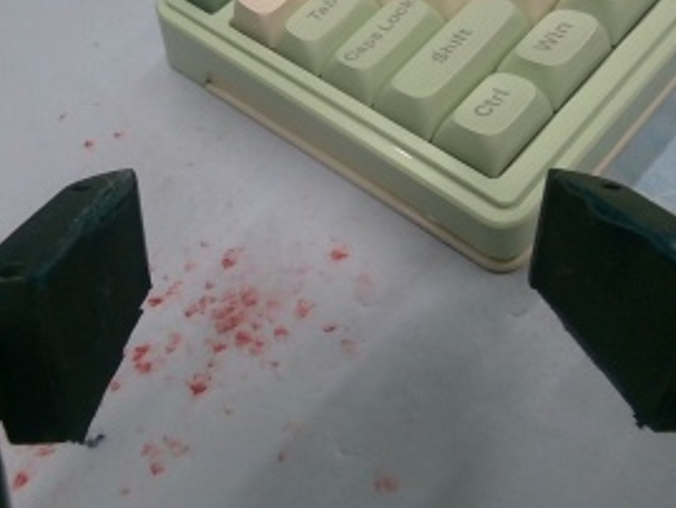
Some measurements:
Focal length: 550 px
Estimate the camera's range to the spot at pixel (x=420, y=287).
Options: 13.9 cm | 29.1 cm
13.9 cm
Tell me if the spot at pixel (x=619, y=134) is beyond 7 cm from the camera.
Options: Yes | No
Yes
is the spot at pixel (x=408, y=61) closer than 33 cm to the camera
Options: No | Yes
Yes
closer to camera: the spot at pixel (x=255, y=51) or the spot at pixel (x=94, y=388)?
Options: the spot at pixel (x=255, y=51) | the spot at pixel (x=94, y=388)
the spot at pixel (x=94, y=388)
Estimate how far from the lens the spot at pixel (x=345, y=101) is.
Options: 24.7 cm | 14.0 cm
14.0 cm
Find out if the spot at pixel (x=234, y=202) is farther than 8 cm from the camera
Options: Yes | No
Yes
